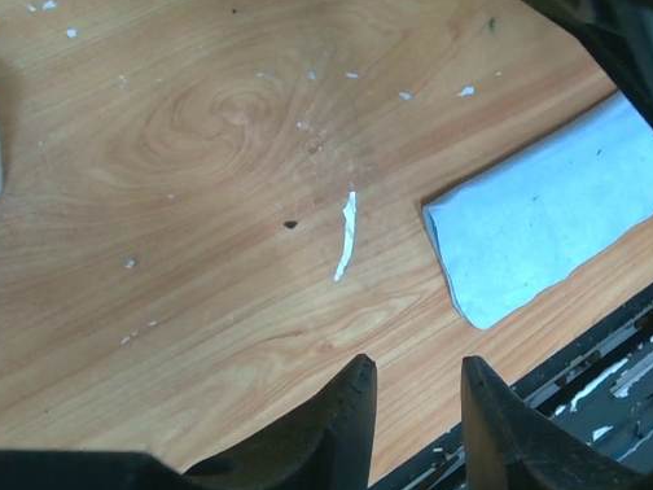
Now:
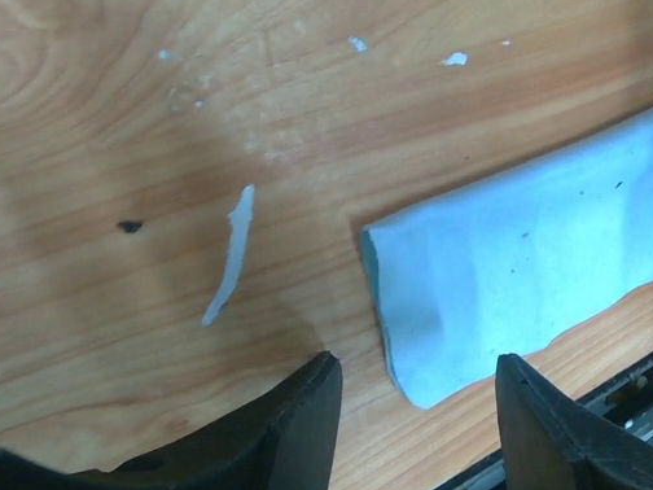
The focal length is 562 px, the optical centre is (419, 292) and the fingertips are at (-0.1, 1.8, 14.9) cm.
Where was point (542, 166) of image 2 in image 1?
[539, 148]
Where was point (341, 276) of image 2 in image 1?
[415, 241]
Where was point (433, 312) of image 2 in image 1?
[479, 259]
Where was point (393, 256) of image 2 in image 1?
[445, 223]
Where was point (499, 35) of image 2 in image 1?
[493, 69]
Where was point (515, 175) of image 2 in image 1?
[520, 157]
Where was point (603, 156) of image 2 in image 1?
[582, 133]
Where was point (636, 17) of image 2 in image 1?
[588, 36]
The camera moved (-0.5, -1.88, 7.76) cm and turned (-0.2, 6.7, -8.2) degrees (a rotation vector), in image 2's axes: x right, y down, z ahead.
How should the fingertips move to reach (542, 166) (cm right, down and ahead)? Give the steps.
In image 1: (539, 148)
Lens distortion: small
Without the rotation = (539, 148) rotated by (0.2, -6.7, 8.2) degrees = (491, 162)
Parallax in x = 491 - 542 = -51 px
Pixels from centre = 491 - 419 = 72 px
Depth = (focal length × move right - pixels from centre × move ahead) / parallax = (562 × (-0.5) - 72 × 7.76) / (-51) = (-281 - 558.72) / (-51) = -839.72 / (-51) = 16.5 cm
Right of the camera = (x - centre x) × depth / focal length = (542 - 419) × 16.5 / 562 = 3.6 cm
Down from the camera = (y - centre y) × depth / focal length = (166 - 292) × 16.5 / 562 = -3.7 cm
Offset = (right, down, depth) - fingertips = (3.6, -3.7, 16.5) - (-0.1, 1.8, 14.9) = (3.7, -5.5, 1.6) cm
Is that point where the fingertips would close? no
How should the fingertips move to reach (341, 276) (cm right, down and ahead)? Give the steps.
In image 1: (415, 241)
Lens distortion: small
Without the rotation = (415, 241) rotated by (0.2, -6.7, 8.2) degrees = (357, 234)
Parallax in y = 234 - 276 = -42 px
Pixels from centre = 234 - 292 = -58 px
Depth = (focal length × move down - pixels from centre × move ahead) / parallax = (562 × (-1.88) - (-58) × 7.76) / (-42) = (-1056.56 - (-450.08)) / (-42) = -606.48 / (-42) = 14.4 cm
Right of the camera = (x - centre x) × depth / focal length = (341 - 419) × 14.4 / 562 = -2.0 cm
Down from the camera = (y - centre y) × depth / focal length = (276 - 292) × 14.4 / 562 = -0.4 cm
Offset = (right, down, depth) - fingertips = (-2.0, -0.4, 14.4) - (-0.1, 1.8, 14.9) = (-1.9, -2.2, -0.5) cm
Is that point where the fingertips would close? maybe
